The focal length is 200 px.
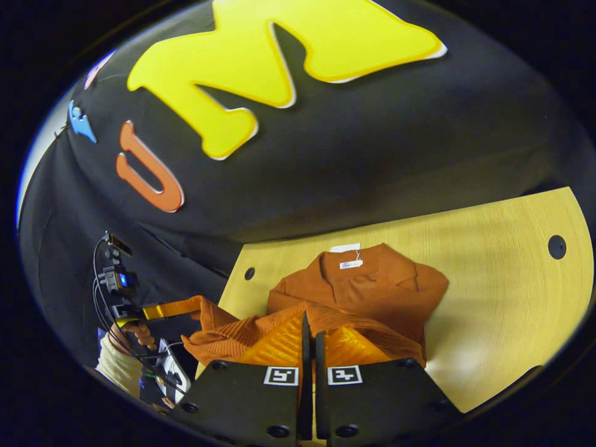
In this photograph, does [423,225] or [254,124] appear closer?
[254,124]

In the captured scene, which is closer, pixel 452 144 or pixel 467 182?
pixel 452 144

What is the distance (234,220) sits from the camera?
0.51 metres

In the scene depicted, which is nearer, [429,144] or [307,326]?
[307,326]

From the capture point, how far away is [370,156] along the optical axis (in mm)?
245

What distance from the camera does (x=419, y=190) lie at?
0.941 feet

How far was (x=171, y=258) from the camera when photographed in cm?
82.0

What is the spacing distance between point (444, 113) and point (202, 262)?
1.05 metres

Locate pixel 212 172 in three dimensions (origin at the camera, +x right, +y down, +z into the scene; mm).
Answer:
(-166, -111, 352)

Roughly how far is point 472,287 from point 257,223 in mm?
503

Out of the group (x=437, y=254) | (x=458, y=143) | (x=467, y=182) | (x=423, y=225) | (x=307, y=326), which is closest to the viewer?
(x=307, y=326)

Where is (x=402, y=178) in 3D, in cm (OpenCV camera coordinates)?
(15.9, -8.0, 27.1)

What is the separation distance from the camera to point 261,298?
564 mm

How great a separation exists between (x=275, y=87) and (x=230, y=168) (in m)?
0.19

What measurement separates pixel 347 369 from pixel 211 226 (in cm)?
59.0

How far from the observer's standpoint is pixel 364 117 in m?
0.19

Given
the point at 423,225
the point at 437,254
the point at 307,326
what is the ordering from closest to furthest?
the point at 307,326, the point at 437,254, the point at 423,225

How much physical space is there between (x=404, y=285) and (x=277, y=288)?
0.34 m

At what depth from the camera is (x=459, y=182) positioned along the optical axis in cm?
24.1

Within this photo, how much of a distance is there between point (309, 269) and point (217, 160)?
356 millimetres

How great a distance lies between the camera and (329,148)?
0.819 feet

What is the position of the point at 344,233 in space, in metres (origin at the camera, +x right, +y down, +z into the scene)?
(0.124, 0.031, 0.530)

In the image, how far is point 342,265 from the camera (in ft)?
1.49
